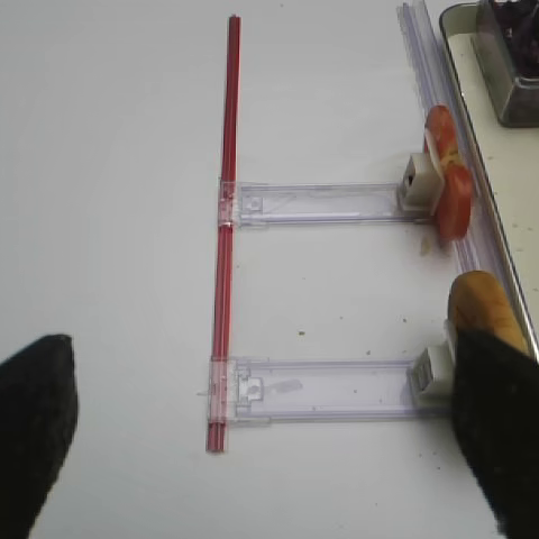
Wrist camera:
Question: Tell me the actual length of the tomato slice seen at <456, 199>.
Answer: about 4.8 centimetres

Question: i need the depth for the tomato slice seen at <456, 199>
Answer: about 33.5 centimetres

